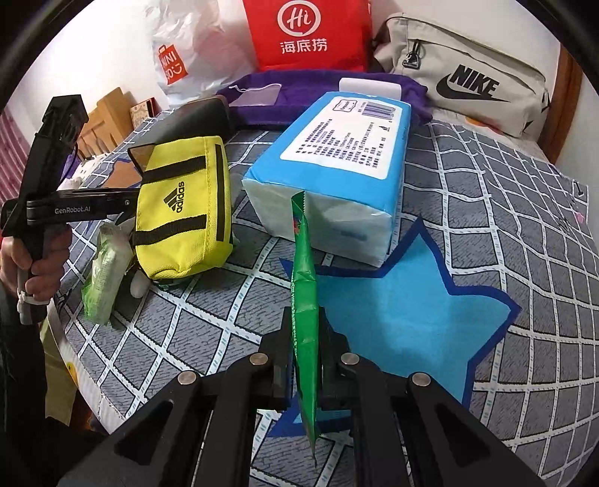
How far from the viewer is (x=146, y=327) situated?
0.456 ft

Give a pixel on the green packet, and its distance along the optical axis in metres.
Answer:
(305,300), 0.094 metres

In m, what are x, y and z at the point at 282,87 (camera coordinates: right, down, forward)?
(-0.042, -0.322, 0.353)

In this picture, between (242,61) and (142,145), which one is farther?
(242,61)

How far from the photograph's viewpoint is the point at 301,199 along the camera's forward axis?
11.7 centimetres

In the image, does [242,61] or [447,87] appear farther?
[242,61]

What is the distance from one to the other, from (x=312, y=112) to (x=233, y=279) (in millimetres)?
145

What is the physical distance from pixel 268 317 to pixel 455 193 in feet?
0.615

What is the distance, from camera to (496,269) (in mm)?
120

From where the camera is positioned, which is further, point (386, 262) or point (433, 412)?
point (386, 262)

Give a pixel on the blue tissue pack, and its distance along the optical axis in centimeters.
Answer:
(337,165), 12.0 centimeters

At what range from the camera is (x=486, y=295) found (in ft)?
0.373

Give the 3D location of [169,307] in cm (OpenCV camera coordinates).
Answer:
(-9.9, 3.8, 14.5)

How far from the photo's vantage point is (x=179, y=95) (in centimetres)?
39.4

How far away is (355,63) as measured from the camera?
1.009 feet

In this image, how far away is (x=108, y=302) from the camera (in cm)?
12.9

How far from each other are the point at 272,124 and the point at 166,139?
0.427ft

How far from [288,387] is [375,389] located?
28 mm

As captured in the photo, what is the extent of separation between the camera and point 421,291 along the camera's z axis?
132 mm
